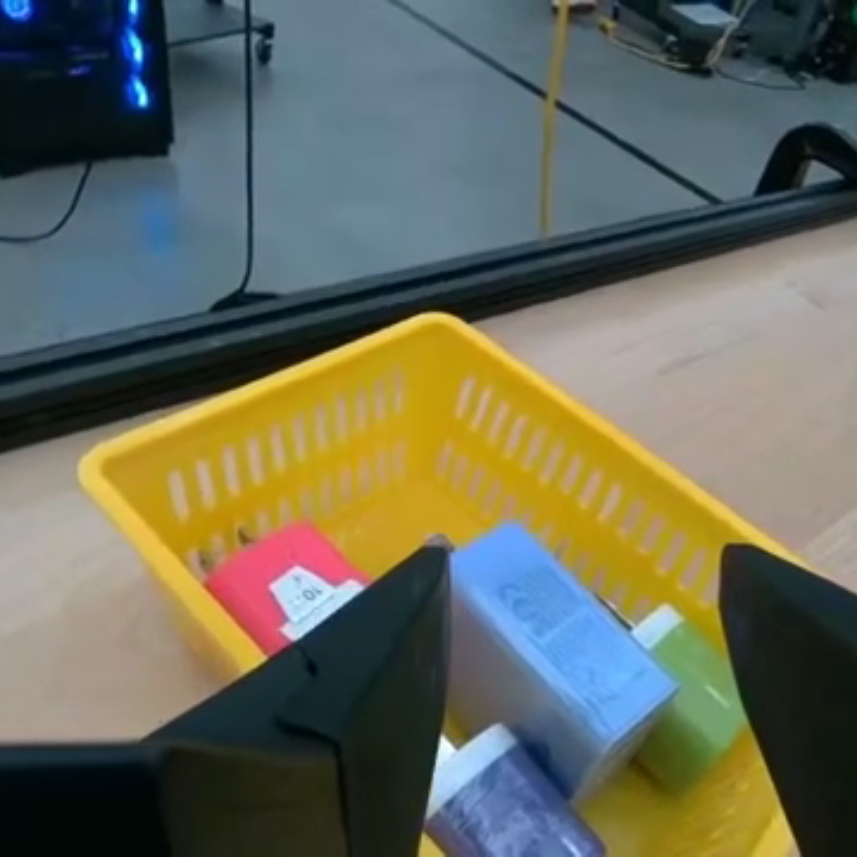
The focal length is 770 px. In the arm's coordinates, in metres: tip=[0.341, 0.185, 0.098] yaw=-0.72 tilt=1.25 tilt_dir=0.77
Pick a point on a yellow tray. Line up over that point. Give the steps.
Yellow tray: pixel (401, 441)
Going straight down, the gripper lands at: (473, 811)
Error right in the picture ≈ -0.027 m
Error up in the picture ≈ 0.114 m
Picture right, in the arm's axes = (cos(yaw), sin(yaw)) = (cos(-0.72), sin(-0.72)) = (0.752, -0.659)
Picture up, in the arm's axes = (-sin(yaw), cos(yaw)) = (0.659, 0.752)
Move = error right × picture right + error up × picture up = -0.027 × (0.752, -0.659) + 0.114 × (0.659, 0.752) = (0.055, 0.104) m
New position = tip + move = (0.341, 0.185) + (0.055, 0.104) = (0.396, 0.289) m
Length of the move = √(0.055² + 0.104²) = 0.118 m
Lined up before the move (within 0.02 m)? 0.118 ≥ 0.02, so no
